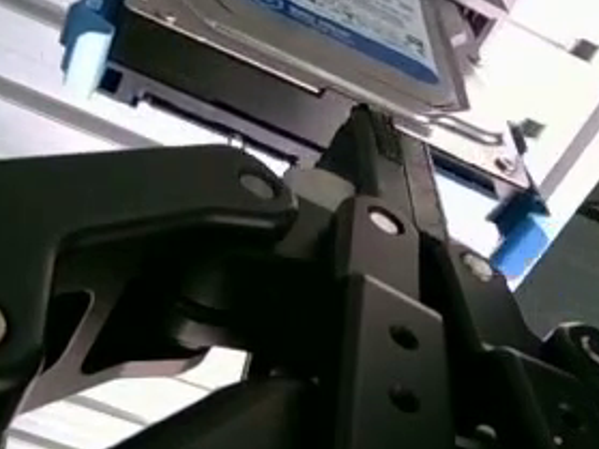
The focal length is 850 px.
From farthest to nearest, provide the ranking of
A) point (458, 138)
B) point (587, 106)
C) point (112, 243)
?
point (587, 106) > point (458, 138) > point (112, 243)

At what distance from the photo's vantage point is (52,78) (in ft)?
1.148

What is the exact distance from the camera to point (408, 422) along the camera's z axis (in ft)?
0.264

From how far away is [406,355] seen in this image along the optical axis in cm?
9.0

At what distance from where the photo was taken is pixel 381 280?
4.13 inches

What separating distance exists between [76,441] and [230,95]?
0.333 m

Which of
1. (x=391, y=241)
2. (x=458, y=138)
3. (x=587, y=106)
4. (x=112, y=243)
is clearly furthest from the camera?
(x=587, y=106)

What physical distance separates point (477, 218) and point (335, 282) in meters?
0.101

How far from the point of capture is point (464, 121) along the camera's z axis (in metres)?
0.205

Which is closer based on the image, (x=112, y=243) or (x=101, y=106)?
(x=112, y=243)

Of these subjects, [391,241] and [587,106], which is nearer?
[391,241]

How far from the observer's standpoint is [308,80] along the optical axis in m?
0.184

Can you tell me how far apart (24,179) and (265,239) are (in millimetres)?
31

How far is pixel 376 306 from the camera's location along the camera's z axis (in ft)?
0.314

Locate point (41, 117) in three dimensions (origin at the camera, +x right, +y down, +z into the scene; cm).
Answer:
(-10.9, -4.5, 36.0)

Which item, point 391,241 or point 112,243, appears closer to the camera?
point 112,243

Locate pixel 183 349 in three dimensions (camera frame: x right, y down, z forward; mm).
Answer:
(-15, 16, 108)

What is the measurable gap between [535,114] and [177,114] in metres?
0.211

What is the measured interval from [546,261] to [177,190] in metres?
1.357

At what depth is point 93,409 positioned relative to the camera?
450 mm

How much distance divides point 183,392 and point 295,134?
0.919 feet

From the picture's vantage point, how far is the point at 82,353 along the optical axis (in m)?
0.099

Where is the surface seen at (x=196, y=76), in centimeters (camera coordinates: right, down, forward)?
(-2.2, -3.2, 18.3)
